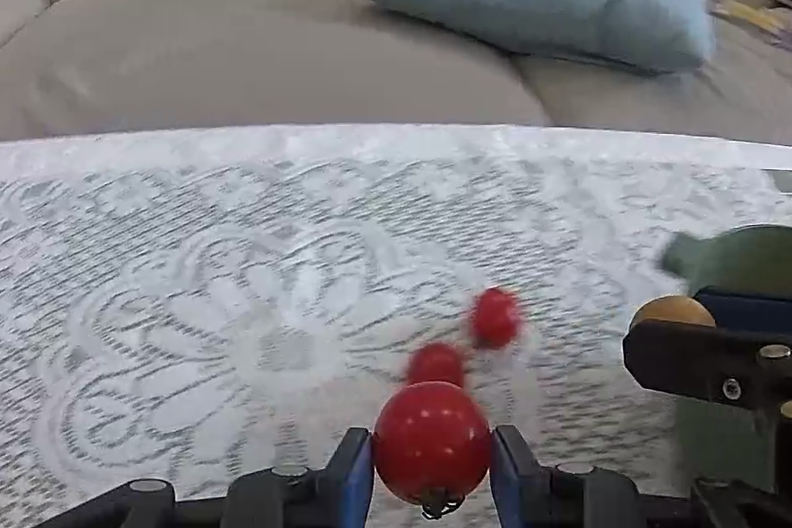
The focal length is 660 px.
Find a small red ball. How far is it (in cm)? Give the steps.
Pixel: (437, 356)
Endpoints: (410, 361), (464, 366)
Size in the image = sqrt((464 - 410)**2 + (366 - 361)**2) = 54 px
True size ~ 2.5 cm
Depth = focal length * true size / size in the image = 660 * 2.5 / 54 = 30.6 cm
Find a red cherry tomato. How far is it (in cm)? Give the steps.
Pixel: (432, 439)
Endpoints: (388, 488), (475, 401)
Size in the image = sqrt((475 - 388)**2 + (488 - 401)**2) = 123 px
True size ~ 2.8 cm
Depth = focal length * true size / size in the image = 660 * 2.8 / 123 = 15.0 cm
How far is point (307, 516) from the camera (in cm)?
10.3
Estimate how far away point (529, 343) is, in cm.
35.1
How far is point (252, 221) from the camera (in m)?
0.419
